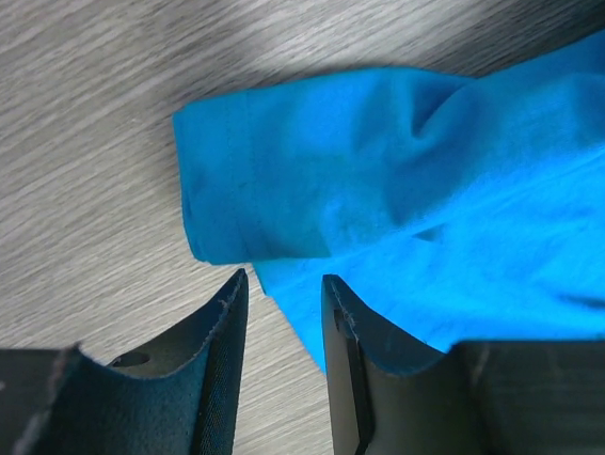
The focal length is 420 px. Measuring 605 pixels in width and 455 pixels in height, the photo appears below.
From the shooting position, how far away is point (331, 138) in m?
0.13

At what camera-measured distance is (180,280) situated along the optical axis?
0.570 ft

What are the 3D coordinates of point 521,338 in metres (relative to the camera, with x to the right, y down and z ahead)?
(0.124, 0.063, 0.238)

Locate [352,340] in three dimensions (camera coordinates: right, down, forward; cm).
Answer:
(1.0, 2.3, 8.6)

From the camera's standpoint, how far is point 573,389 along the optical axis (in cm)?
3.3

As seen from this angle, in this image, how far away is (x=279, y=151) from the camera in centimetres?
12.4

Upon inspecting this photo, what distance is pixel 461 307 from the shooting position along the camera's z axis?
216 mm

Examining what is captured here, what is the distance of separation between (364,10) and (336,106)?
0.03 metres

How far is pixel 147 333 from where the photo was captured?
7.30 inches

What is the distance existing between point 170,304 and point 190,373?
12.4 centimetres

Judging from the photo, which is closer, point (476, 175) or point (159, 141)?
point (476, 175)

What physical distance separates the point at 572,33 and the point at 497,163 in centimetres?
8.0

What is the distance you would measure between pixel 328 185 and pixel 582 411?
94 mm

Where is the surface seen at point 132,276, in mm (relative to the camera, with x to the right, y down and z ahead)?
(-69, 20, 168)

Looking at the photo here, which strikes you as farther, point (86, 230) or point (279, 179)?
point (86, 230)

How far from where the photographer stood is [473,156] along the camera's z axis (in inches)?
4.54

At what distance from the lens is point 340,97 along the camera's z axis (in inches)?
5.04

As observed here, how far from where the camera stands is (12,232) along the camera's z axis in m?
0.15

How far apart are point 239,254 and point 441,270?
111mm

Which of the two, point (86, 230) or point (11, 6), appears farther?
point (86, 230)

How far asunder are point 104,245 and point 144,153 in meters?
0.04
